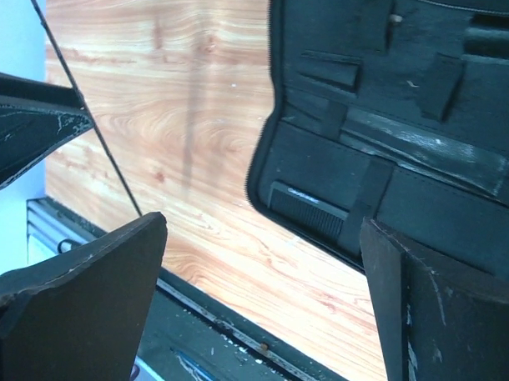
To grasp the black case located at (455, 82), the jaws have to slide right.
In camera coordinates, the black case has a depth of 21 cm.
